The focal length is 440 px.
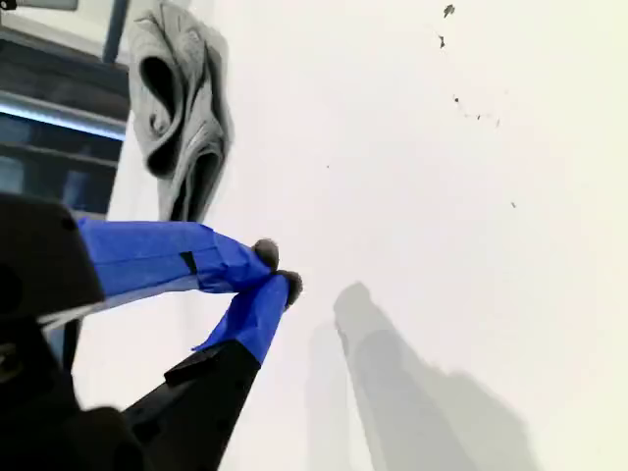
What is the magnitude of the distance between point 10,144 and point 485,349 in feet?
10.387

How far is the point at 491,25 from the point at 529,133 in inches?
1.33

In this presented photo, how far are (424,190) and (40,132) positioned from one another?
3.069 meters

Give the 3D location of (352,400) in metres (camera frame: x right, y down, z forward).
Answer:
(0.011, 0.052, 0.139)

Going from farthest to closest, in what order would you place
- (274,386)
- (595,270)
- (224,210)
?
(224,210) → (274,386) → (595,270)

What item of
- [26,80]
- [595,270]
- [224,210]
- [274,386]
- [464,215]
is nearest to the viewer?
[595,270]

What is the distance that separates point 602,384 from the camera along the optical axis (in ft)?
0.266

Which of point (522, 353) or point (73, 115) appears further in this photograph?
point (73, 115)

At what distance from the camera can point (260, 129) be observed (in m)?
0.236

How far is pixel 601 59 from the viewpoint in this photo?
0.089 meters

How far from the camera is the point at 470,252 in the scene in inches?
4.31

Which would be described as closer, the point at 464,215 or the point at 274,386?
the point at 464,215

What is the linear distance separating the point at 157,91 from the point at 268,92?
0.132m

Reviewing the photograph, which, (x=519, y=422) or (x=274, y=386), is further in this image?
(x=274, y=386)

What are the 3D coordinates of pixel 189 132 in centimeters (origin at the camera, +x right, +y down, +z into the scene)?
(-8.6, -6.9, 30.0)

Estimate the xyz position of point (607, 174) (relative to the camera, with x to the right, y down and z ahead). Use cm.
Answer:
(5.6, -1.2, 8.6)

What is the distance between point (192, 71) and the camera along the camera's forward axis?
0.307 metres

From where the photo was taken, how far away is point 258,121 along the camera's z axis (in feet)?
0.789

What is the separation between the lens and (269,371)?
18.7 cm

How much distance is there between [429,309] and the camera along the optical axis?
0.118 metres

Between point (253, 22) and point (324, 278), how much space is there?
0.601 feet

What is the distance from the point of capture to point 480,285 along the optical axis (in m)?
0.106
